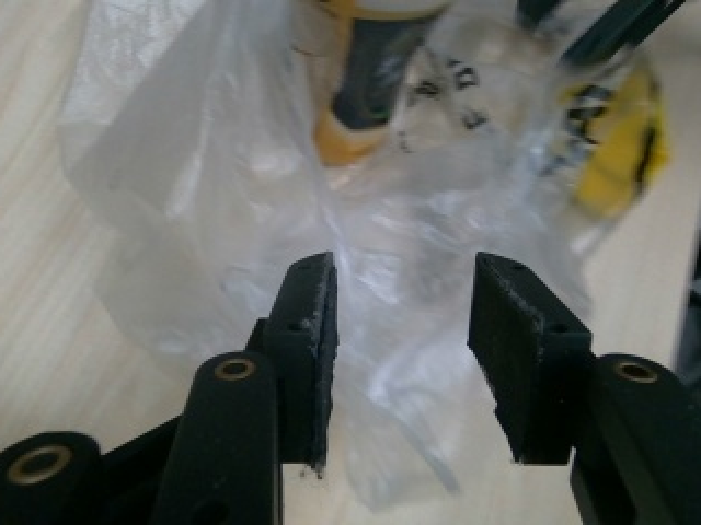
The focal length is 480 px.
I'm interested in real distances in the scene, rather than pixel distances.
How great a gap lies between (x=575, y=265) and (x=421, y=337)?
0.096m

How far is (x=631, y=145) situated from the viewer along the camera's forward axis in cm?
22.7

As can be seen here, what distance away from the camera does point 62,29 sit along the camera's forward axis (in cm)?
23.8

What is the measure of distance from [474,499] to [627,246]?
0.166 m

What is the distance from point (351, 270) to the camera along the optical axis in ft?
0.726

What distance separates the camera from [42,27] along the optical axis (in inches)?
9.33

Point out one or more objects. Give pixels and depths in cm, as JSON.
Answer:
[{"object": "bag", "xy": [228, 197], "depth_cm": 21.9}, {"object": "bottle", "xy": [375, 75], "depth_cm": 17.5}]

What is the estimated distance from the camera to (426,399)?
0.760ft

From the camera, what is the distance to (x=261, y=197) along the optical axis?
0.220 metres

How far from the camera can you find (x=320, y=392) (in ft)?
0.259

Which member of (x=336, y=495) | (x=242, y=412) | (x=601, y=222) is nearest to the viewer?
(x=242, y=412)

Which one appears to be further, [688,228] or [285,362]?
[688,228]

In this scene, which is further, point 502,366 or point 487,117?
point 487,117

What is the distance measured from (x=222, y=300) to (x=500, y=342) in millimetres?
155

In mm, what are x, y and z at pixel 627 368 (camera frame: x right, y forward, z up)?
(41, 69, -16)

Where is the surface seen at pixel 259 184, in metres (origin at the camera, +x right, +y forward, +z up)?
(-0.041, 0.219, 0.036)

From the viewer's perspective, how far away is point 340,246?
219 mm

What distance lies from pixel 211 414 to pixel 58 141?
219 millimetres
